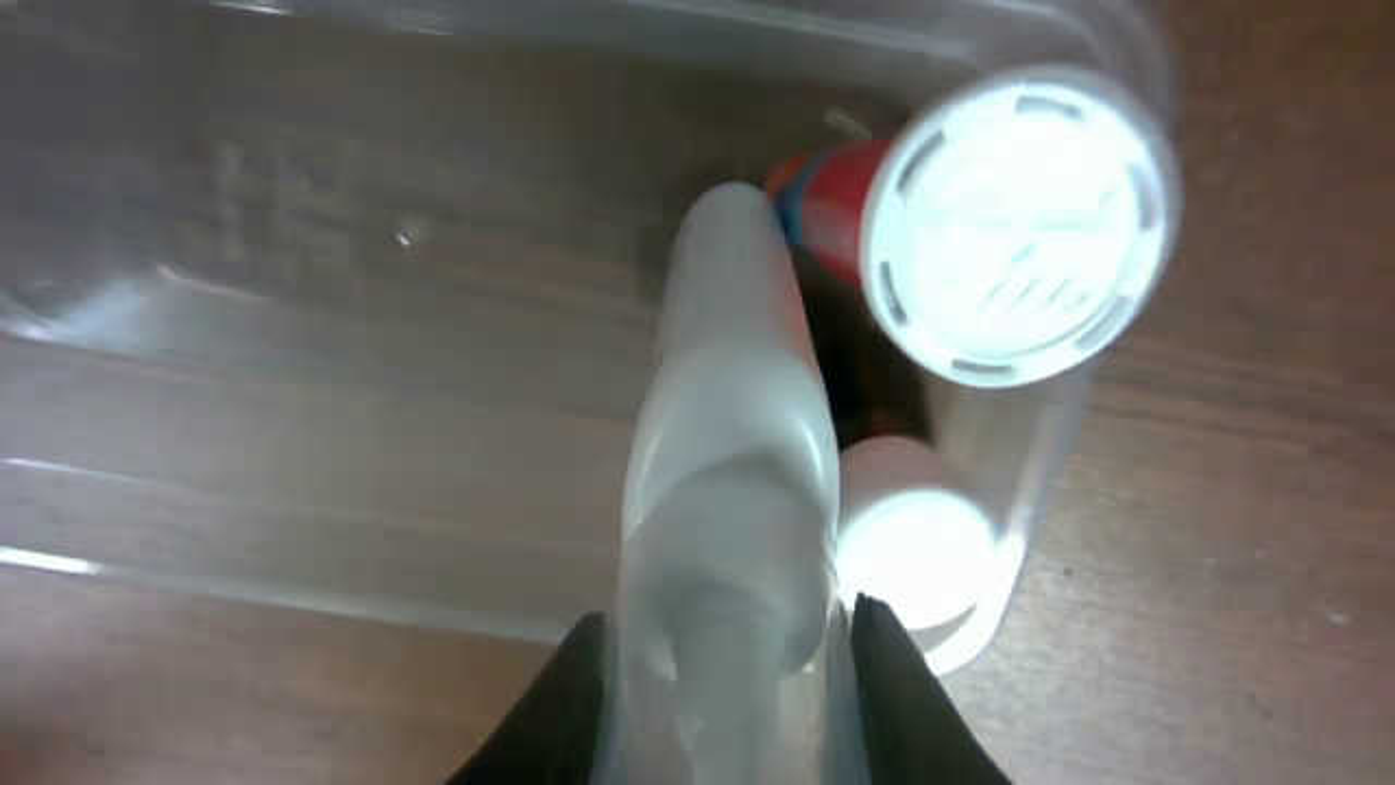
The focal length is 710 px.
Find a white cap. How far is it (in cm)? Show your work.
Position in the image: (1025, 203)
Edge pixels: (954, 96), (1085, 357)
Size in the image = sqrt((1085 - 954)^2 + (357 - 96)^2) = 292 px
Real size: about 3.5 cm
Distance from the camera = focal length * real size / size in the image = 710 * 3.5 / 292 = 8.5 cm
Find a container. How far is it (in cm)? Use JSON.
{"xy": [345, 197], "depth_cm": 21.9}
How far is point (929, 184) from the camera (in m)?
0.079
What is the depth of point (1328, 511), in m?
0.242
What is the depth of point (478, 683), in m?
0.275
